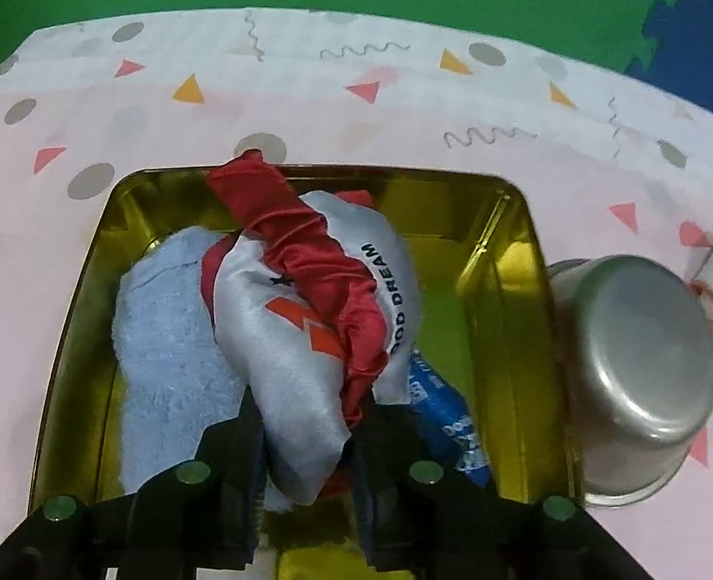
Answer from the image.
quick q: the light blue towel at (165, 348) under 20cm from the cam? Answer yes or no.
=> yes
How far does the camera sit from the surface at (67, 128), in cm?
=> 24.5cm
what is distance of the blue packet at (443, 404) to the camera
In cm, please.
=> 14.5cm
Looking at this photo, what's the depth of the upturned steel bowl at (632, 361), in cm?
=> 15.1cm
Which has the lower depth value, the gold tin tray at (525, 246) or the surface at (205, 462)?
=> the surface at (205, 462)
